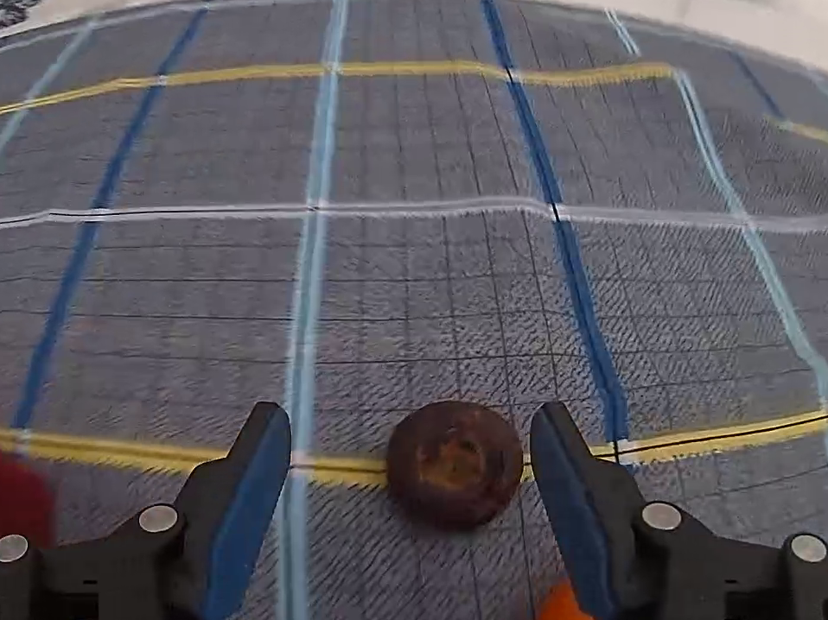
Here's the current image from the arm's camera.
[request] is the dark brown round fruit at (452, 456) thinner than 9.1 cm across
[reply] yep
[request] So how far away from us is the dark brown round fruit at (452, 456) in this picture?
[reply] That's 5.3 in.
